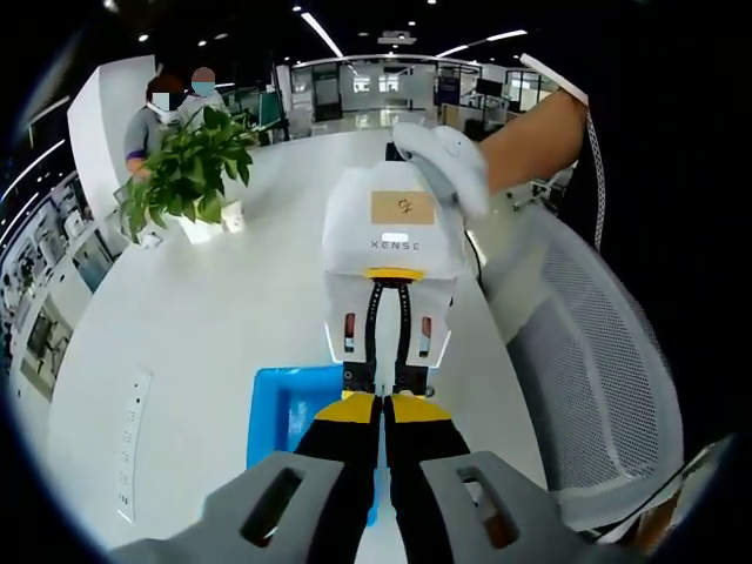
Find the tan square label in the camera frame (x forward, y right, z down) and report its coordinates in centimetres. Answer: (9.8, 1.3, -3.1)
